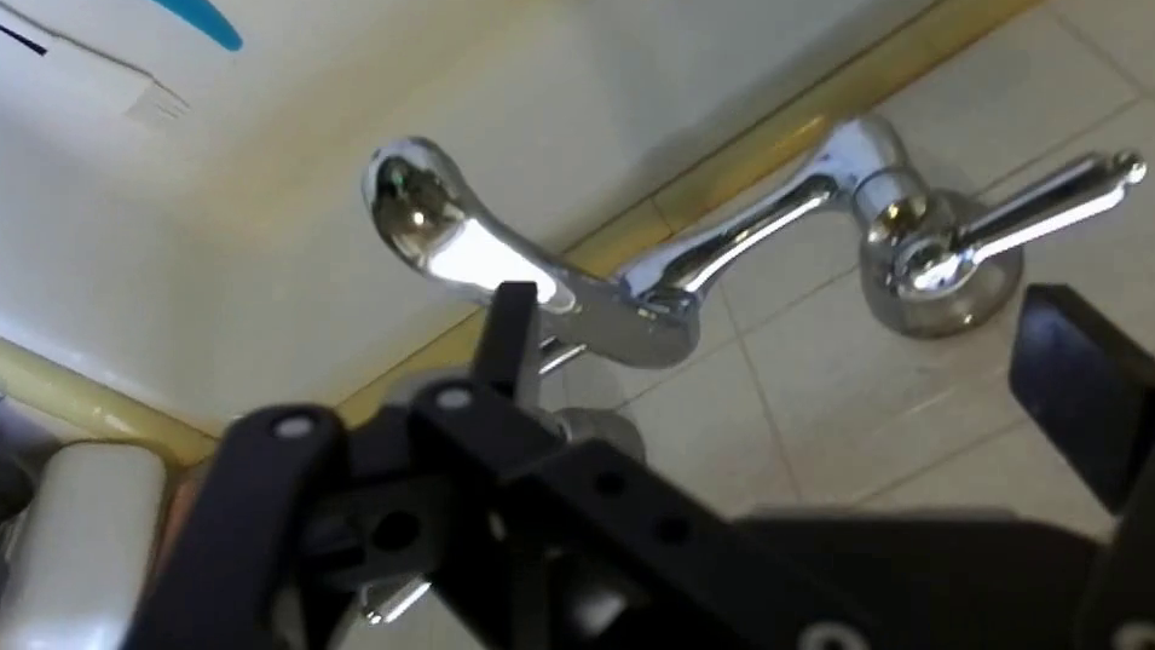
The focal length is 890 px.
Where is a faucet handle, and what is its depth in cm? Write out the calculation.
Location: (1081, 191)
Edge pixels: (900, 278), (1142, 159)
Span in pixels = √((1142 - 900)² + (278 - 159)²) = 270 px
Physical span ≈ 8.5 cm
Depth = focal length · physical span / span in pixels = 890 · 8.5 / 270 = 28.0 cm
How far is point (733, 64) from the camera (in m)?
0.516
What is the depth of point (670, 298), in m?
0.355
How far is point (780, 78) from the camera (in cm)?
50.3
